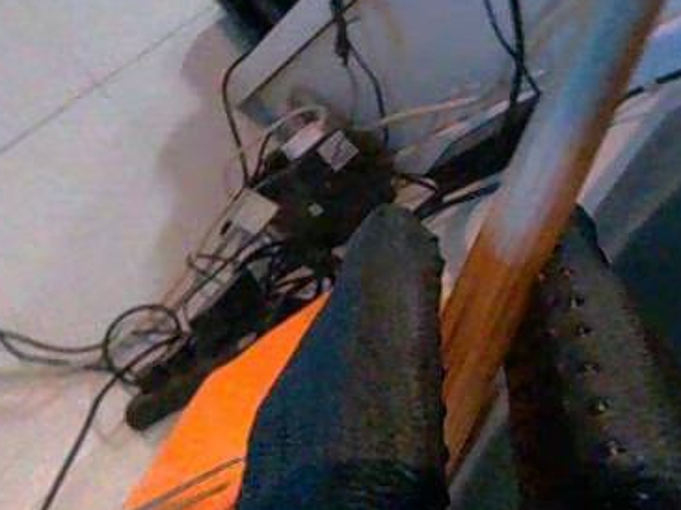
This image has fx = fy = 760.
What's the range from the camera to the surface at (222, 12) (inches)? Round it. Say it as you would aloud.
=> Forty inches
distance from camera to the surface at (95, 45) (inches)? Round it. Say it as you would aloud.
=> Thirty-seven inches
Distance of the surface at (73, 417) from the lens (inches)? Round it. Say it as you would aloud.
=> Thirty-five inches
